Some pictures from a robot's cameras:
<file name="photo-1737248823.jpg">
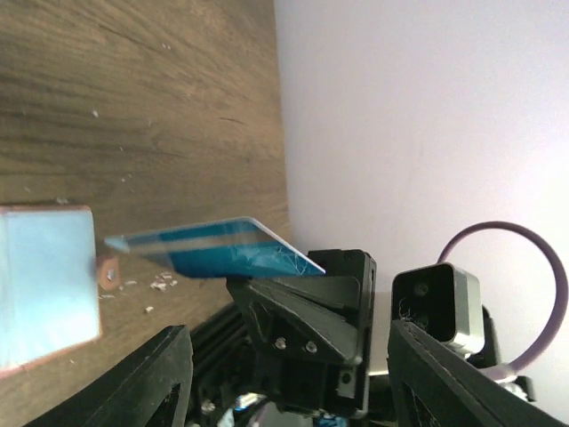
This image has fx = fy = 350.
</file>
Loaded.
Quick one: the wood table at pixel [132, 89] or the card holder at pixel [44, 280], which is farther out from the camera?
wood table
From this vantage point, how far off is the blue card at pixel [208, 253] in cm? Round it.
15
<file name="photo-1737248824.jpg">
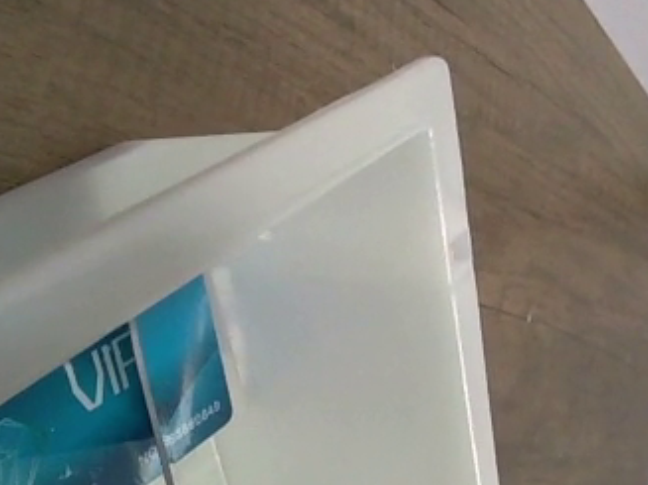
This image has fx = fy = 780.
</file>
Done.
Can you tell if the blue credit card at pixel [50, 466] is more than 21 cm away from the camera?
no
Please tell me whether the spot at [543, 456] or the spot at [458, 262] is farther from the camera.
spot at [543, 456]
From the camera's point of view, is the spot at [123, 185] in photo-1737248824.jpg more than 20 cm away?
no
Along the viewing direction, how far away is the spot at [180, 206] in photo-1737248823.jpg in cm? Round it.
38
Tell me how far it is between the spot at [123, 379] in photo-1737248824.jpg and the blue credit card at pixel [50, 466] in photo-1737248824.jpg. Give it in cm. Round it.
2
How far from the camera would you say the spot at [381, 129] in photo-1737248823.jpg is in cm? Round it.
68
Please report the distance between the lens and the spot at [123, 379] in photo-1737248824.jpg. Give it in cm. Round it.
16
